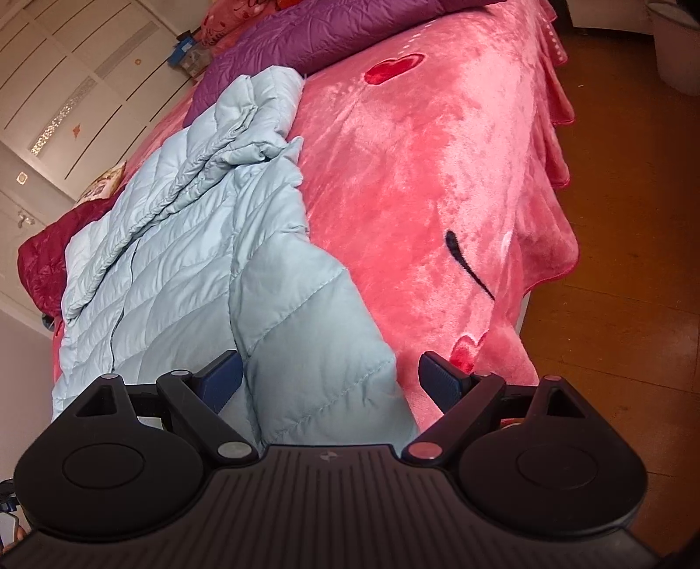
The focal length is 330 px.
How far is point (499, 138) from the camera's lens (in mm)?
229

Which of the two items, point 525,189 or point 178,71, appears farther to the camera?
point 178,71

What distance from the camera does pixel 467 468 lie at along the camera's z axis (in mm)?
51

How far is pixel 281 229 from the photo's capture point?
0.181 meters

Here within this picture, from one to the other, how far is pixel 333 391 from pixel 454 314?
9.4 cm

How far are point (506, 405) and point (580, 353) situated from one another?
2.384 feet

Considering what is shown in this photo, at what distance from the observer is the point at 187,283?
0.696ft

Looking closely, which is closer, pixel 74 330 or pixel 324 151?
pixel 324 151

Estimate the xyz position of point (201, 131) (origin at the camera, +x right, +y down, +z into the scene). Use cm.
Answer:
(-15.3, -16.9, 30.9)

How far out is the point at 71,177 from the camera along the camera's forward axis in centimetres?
175.7

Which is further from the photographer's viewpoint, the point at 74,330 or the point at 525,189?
the point at 74,330

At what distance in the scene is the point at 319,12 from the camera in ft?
1.056

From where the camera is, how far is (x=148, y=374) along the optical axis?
0.182 meters

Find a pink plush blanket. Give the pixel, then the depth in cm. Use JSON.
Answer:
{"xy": [437, 174], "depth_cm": 19.8}

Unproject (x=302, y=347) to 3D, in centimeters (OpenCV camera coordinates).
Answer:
(-1.7, 2.7, 14.5)

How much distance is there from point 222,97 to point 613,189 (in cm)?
97.0

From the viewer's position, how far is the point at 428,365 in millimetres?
132

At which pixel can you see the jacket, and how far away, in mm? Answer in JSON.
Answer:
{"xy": [183, 244], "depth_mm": 240}

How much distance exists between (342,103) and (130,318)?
10.61 inches
